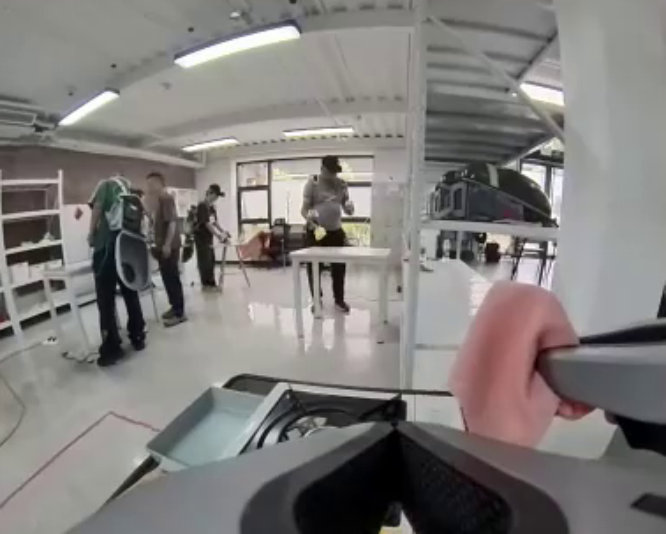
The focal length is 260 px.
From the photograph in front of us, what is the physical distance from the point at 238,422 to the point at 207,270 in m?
4.160

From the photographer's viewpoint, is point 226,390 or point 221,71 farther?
point 221,71

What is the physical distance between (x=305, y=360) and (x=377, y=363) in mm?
576

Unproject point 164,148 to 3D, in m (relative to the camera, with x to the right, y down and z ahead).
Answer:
(-3.388, -2.328, 4.845)

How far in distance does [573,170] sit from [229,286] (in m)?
4.510

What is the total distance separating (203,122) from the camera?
4.321 m

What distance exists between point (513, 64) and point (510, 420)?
64.27 inches

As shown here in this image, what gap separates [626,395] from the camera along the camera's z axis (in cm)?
6.3

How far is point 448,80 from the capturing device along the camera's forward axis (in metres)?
1.284

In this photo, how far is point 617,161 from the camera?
0.374 metres

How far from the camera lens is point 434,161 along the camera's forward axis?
1618 millimetres

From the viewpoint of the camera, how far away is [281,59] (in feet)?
9.023

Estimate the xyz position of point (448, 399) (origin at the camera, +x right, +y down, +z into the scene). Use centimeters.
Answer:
(18.9, 22.6, 38.5)

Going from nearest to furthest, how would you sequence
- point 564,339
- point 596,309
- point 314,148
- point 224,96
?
point 564,339
point 596,309
point 224,96
point 314,148

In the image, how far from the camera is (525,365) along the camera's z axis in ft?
0.366

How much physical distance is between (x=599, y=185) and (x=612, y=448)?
921mm

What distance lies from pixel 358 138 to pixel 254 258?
296.3 cm

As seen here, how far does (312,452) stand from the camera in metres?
0.075

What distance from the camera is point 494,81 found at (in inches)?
46.44

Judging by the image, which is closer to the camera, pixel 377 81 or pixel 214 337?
pixel 214 337

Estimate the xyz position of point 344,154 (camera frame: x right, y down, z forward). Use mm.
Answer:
(161, -2096, 4780)

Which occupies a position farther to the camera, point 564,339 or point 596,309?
point 596,309

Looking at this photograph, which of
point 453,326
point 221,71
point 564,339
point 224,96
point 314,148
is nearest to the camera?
point 564,339
